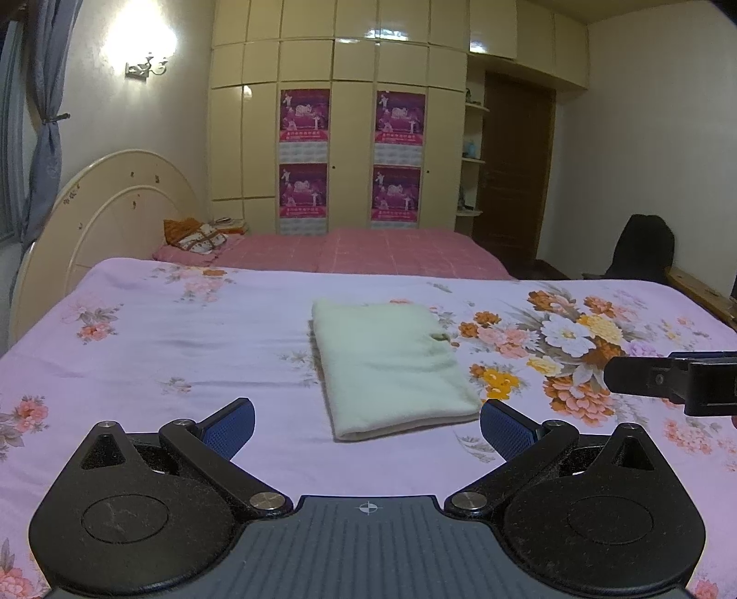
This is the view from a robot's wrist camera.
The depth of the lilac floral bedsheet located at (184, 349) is 46.4 cm.
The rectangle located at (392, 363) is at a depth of 43.9 cm.
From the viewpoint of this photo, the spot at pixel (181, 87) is 155.8 cm away.
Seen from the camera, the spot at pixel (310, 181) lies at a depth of 243.2 cm.
